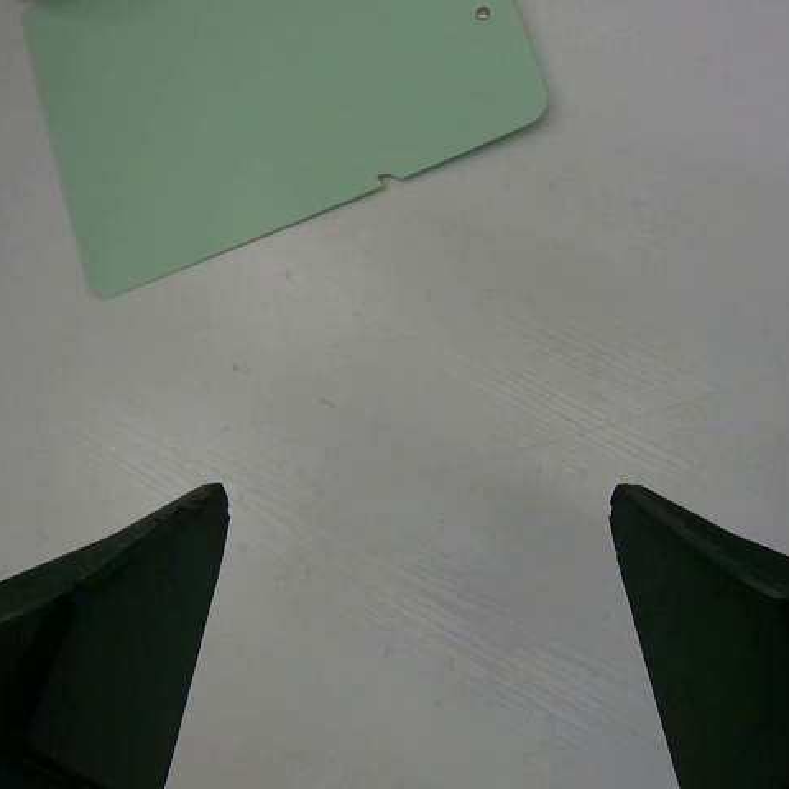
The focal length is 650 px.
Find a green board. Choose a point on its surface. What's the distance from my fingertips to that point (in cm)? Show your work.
Where the fingertips would meet: pixel (416, 501), depth ≈ 14.9 cm
Green board: pixel (211, 122), depth ≈ 40.7 cm
Ahead = object depth − fingertip depth = 40.7 − 14.9 = 25.8 cm
Right of the fingertips ≈ -13.4 cm
Down from the fingertips ≈ -19.9 cm
Total distance = √(ahead² + right² + down²) = √(25.8² + (-13.4)² + (-19.9)²) = 35.2 cm
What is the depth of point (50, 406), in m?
0.414
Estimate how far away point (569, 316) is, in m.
0.360
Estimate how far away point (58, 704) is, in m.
0.081
